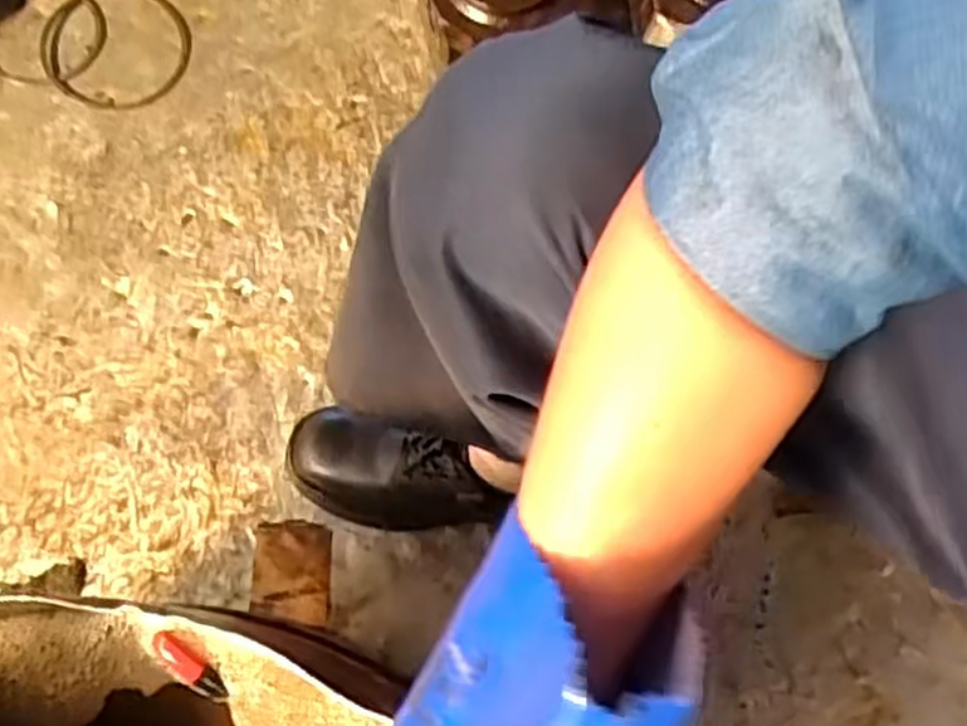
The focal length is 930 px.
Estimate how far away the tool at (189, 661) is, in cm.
44.2
